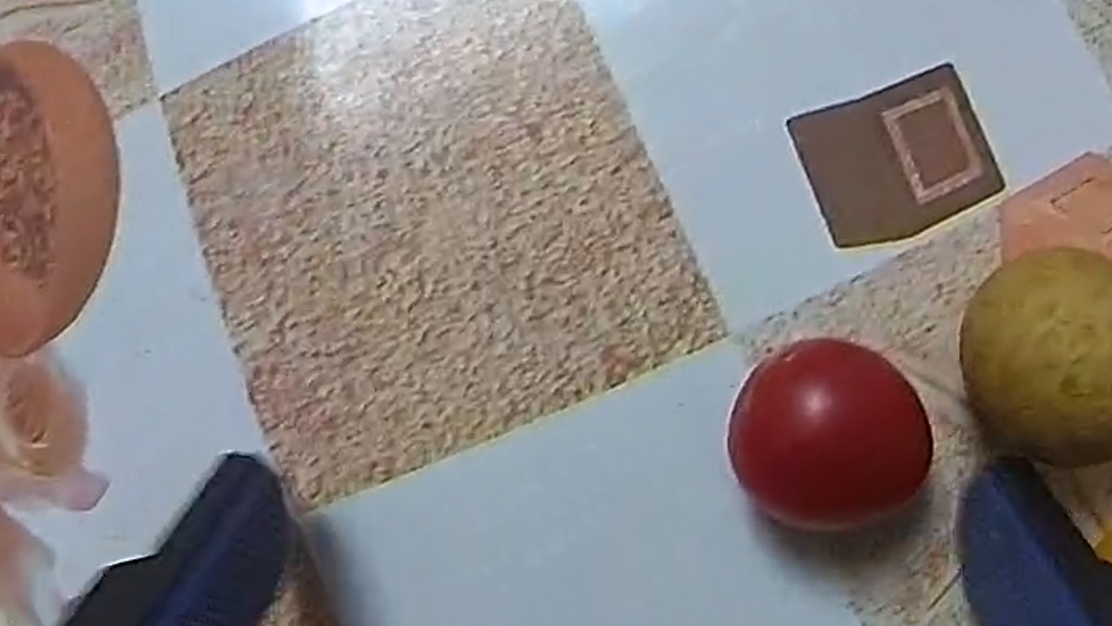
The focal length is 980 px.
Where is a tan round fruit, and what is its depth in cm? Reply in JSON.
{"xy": [1071, 356], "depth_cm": 10.1}
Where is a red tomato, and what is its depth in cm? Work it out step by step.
Position in the image: (826, 429)
Edges: (738, 481), (917, 391)
Apparent span = √((917 − 738)² + (481 − 391)²) = 200 px
Physical span ≈ 2.3 cm
Distance from the camera = focal length × physical span / apparent span = 980 × 2.3 / 200 = 11.3 cm
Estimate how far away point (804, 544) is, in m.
0.12
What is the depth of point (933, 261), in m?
0.13
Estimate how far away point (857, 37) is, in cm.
13.3
